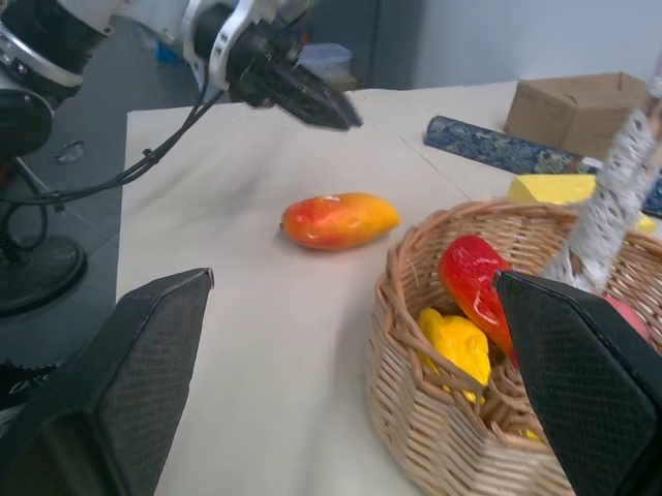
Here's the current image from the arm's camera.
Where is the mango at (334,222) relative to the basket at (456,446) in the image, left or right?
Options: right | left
left
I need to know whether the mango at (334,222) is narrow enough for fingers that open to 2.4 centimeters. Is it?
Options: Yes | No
No
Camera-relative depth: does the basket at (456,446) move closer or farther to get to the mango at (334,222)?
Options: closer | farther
farther
